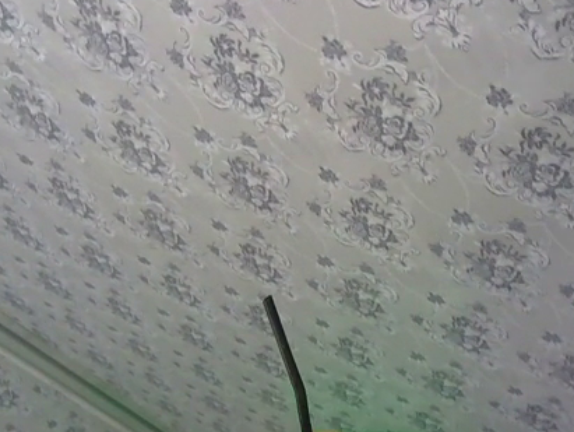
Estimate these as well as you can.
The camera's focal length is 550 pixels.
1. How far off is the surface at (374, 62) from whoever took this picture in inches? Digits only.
11.1
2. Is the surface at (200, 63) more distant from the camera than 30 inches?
No.
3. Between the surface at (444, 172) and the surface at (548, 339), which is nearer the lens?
surface at (444, 172)
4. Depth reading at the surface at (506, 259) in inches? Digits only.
13.6
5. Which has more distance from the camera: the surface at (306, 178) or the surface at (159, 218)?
surface at (159, 218)
